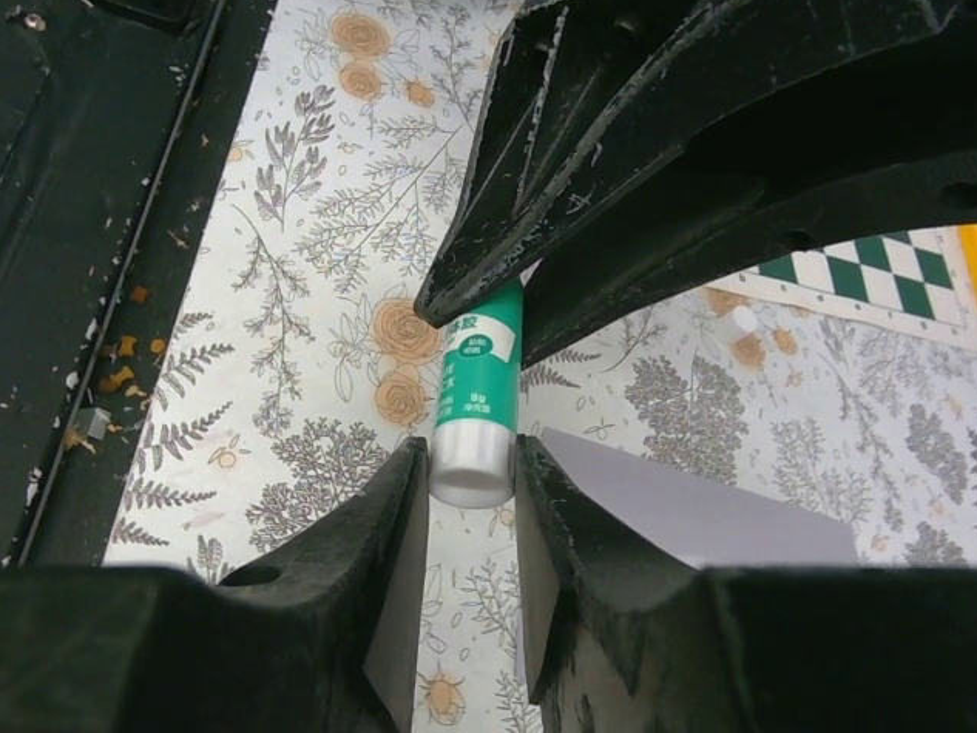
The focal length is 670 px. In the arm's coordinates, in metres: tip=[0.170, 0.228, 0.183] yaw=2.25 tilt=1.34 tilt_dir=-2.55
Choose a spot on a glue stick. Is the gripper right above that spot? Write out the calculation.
Glue stick: pixel (483, 335)
Going straight down, the gripper lands at: (470, 452)
Error right in the image: about 0.002 m
Error up in the image: about 0.028 m
Image right, in the arm's axes = (cos(yaw), sin(yaw)) = (cos(2.25), sin(2.25)) = (-0.628, 0.778)
Image up, in the arm's axes = (-sin(yaw), cos(yaw)) = (-0.778, -0.628)
Move = error right * image right + error up * image up = 0.002 * (-0.628, 0.778) + 0.028 * (-0.778, -0.628) = (-0.023, -0.016) m
Goal = tip + move = (0.170, 0.228) + (-0.023, -0.016) = (0.147, 0.212) m
Distance to move = sqrt((-0.023)^2 + (-0.016)^2) = 0.028 m
Lined up (within 0.02 m)? 0.028 >= 0.02, so no
